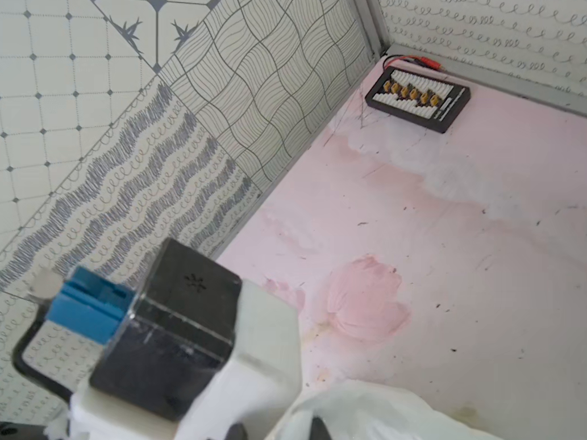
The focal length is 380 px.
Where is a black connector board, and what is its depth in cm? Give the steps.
Location: (425, 100)
Edges: (408, 120), (424, 76)
Size in pixels = sqrt((424 - 408)**2 + (120 - 76)**2) = 47 px
Actual size ~ 7.3 cm
Depth = focal length * actual size / size in pixels = 380 * 7.3 / 47 = 59.0 cm
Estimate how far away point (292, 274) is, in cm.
57.3
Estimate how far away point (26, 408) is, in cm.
65.9
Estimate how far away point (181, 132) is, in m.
0.575
